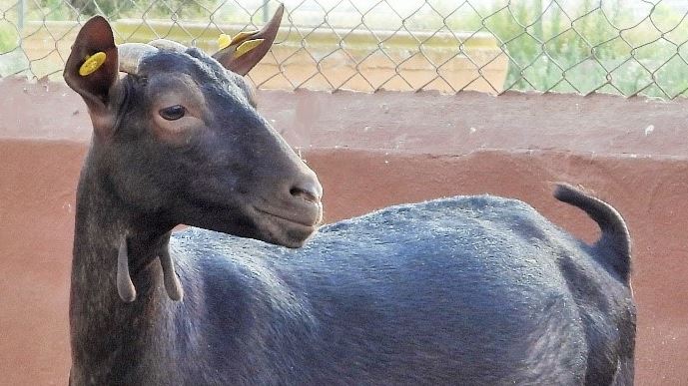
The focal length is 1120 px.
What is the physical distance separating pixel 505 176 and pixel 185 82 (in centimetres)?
218

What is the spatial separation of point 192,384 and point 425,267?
908mm

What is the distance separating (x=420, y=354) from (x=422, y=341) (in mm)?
41

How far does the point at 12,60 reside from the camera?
6.06 metres

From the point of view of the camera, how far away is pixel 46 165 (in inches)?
188

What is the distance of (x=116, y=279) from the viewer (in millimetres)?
2846

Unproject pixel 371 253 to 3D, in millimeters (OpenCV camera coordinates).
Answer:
(88, 191, 3518)

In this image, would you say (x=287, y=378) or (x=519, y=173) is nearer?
(x=287, y=378)

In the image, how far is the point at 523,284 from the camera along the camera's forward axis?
11.7 feet

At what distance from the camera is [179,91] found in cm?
270

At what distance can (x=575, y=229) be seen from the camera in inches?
182

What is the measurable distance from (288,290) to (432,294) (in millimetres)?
473

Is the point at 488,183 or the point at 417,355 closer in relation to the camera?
the point at 417,355

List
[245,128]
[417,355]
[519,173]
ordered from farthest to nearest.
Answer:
[519,173] → [417,355] → [245,128]

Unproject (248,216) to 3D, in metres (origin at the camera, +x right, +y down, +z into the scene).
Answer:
(-0.23, 0.06, 2.71)

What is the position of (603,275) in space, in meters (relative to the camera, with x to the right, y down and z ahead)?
(0.89, 0.28, 3.85)

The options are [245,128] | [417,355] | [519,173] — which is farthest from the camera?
[519,173]

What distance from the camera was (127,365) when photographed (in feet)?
9.60

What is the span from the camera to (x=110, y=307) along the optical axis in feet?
9.48

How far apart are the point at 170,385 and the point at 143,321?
181 mm

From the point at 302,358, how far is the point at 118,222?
689 mm

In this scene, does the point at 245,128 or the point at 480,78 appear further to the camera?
the point at 480,78

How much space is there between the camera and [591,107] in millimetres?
4824
